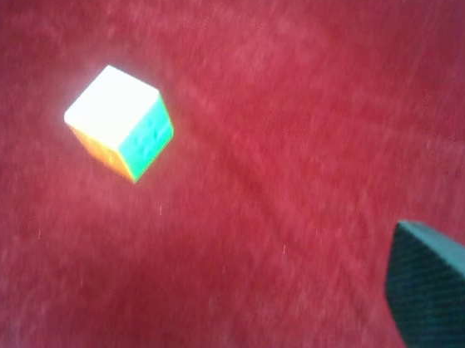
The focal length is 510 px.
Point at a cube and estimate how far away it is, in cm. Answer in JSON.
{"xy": [119, 123], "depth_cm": 38.7}
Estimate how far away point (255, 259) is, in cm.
37.6
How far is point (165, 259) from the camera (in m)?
0.386
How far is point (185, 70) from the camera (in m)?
0.478
